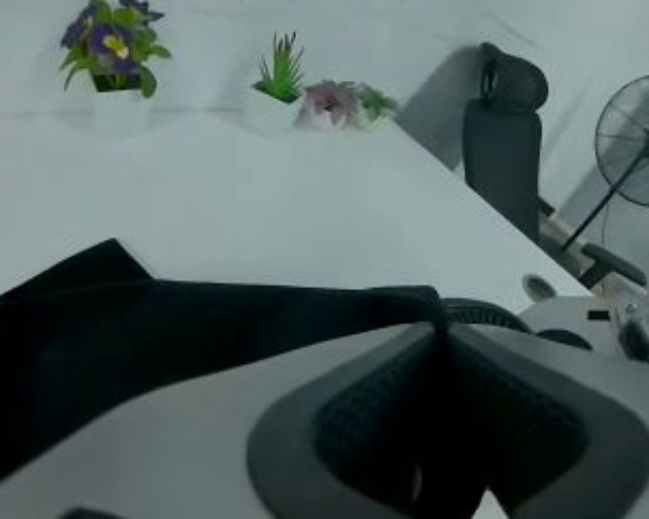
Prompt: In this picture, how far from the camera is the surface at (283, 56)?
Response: Approximately 40.6 cm.

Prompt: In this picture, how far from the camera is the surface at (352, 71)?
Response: Approximately 52.9 cm.

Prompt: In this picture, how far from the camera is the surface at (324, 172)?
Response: Approximately 46.7 cm.

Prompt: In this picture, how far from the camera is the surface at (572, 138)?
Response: Approximately 168.2 cm.

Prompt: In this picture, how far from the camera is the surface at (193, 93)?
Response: Approximately 43.6 cm.

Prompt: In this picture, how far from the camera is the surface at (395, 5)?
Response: Approximately 44.4 cm.

